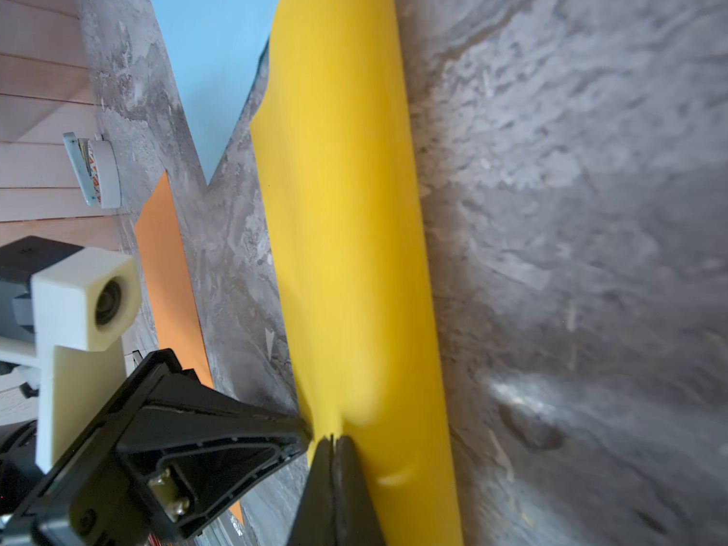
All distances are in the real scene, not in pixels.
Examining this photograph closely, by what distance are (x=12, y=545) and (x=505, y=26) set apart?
0.210 m

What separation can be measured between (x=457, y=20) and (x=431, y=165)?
0.103 feet

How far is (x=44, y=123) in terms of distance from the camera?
499 millimetres

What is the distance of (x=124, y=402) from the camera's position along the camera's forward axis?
0.155 meters

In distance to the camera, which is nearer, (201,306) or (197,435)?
(197,435)

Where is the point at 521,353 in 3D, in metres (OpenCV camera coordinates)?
(0.038, 0.019, 0.084)

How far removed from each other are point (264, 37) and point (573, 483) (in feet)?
0.574

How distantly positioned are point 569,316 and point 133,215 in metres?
0.498

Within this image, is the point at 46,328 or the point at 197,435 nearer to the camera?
the point at 46,328

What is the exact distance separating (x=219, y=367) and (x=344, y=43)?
0.808ft

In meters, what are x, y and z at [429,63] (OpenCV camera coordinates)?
(0.017, -0.051, 0.087)

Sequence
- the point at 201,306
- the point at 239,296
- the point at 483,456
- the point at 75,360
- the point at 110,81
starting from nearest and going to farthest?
the point at 483,456
the point at 75,360
the point at 239,296
the point at 201,306
the point at 110,81

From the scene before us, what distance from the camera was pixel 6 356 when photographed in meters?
0.109

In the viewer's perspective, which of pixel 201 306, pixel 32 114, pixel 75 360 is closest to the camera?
pixel 75 360

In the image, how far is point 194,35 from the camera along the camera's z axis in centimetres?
18.2

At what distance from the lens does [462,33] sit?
0.079 m

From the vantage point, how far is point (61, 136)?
51.7cm

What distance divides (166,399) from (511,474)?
0.144 meters

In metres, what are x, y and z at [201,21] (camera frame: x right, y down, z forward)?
(-0.090, -0.130, 0.172)

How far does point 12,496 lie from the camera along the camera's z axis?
0.135 meters

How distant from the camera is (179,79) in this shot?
0.688 ft

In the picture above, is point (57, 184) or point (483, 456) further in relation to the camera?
point (57, 184)

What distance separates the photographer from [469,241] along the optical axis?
0.287 ft
